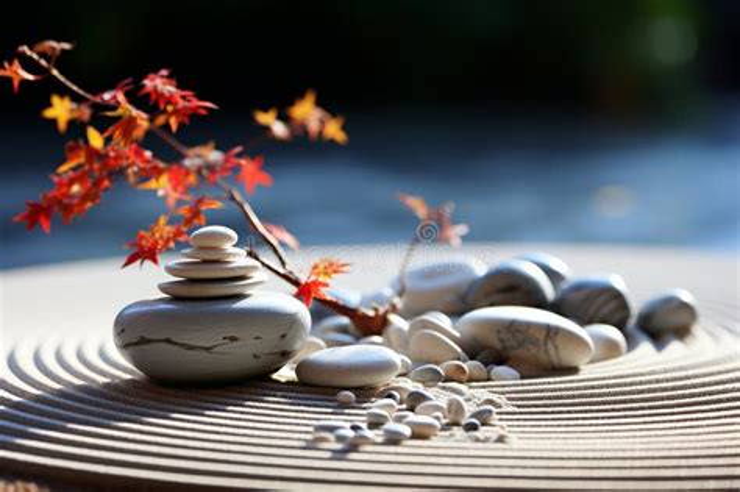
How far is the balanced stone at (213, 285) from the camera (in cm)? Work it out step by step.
Edges: (158, 287), (266, 280)
True size ≈ 5.0 cm
Size in the image = √((266 - 158)² + (287 - 280)²) = 108 px
Focal length ≈ 1810 px
Depth = focal length · true size / size in the image = 1810 · 5.0 / 108 = 83.8 cm
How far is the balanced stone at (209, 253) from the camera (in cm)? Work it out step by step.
Edges: (181, 254), (246, 253)
True size ≈ 3.0 cm
Size in the image = √((246 - 181)² + (254 - 253)²) = 65 px
Depth = focal length · true size / size in the image = 1810 · 3.0 / 65 = 83.5 cm
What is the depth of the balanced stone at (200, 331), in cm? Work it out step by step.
Edges: (114, 344), (310, 332)
True size ≈ 8.9 cm
Size in the image = √((310 - 114)² + (344 - 332)²) = 196 px
Depth = focal length · true size / size in the image = 1810 · 8.9 / 196 = 82.2 cm
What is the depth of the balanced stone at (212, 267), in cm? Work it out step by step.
Edges: (165, 270), (260, 268)
True size ≈ 4.4 cm
Size in the image = √((260 - 165)² + (270 - 268)²) = 95 px
Depth = focal length · true size / size in the image = 1810 · 4.4 / 95 = 83.8 cm
